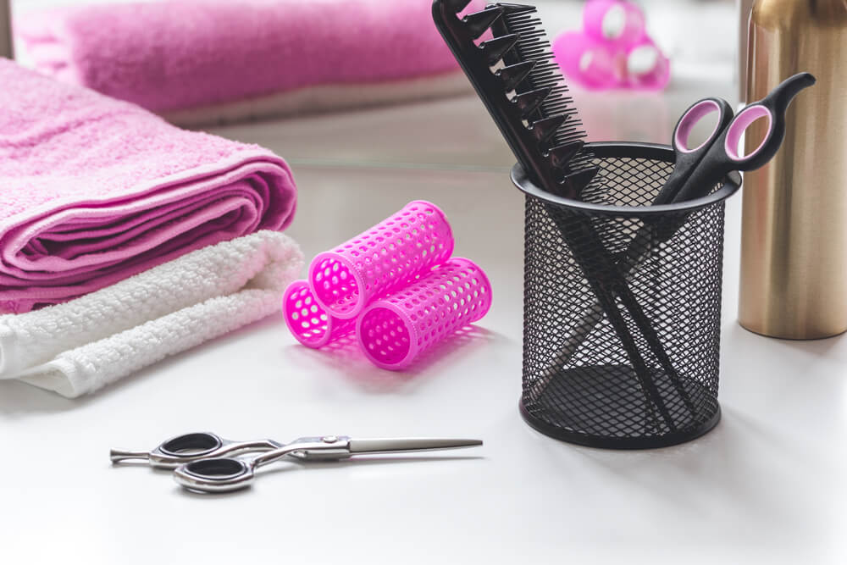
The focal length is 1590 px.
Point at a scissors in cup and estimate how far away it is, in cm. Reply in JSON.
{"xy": [726, 141], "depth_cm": 62.1}
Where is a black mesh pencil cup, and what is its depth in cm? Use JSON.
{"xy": [622, 306], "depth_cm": 69.0}
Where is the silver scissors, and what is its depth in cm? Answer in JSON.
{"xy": [239, 473], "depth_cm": 63.0}
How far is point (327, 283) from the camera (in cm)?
75.1
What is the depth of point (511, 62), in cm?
64.1
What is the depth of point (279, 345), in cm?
76.8
